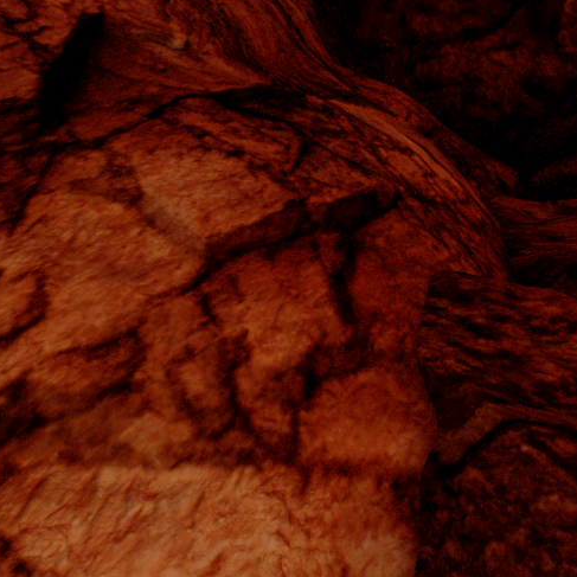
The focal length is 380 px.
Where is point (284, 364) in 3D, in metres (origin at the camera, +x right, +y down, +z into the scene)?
(-0.01, 0.42, 2.22)

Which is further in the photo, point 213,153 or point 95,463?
point 213,153

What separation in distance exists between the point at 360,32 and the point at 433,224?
8.91 metres

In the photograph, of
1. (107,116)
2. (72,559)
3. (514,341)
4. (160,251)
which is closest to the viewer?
(72,559)

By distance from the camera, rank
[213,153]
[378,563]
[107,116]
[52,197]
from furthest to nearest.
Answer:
[107,116]
[213,153]
[52,197]
[378,563]

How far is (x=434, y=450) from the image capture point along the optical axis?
6.98 feet

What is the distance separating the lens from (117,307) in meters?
2.37

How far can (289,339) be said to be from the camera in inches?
90.8

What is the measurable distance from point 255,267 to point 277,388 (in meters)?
0.83

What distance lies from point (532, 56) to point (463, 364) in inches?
368

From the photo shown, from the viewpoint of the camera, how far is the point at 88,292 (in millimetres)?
2425

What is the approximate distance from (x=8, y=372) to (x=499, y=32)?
10680 mm

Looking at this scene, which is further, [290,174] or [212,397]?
[290,174]

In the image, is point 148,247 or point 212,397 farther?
point 148,247

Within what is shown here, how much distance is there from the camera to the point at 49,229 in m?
2.68

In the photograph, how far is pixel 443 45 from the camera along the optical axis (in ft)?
28.4

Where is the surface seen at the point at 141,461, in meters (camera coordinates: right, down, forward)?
(-0.69, 0.81, 1.93)

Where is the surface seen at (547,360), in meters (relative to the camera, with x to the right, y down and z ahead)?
(1.44, 0.39, 2.06)

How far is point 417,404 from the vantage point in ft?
7.40

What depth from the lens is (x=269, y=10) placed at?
7.11 m

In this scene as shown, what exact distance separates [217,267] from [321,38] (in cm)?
950

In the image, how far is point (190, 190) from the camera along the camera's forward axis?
2.96 m

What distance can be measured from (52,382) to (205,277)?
97 centimetres
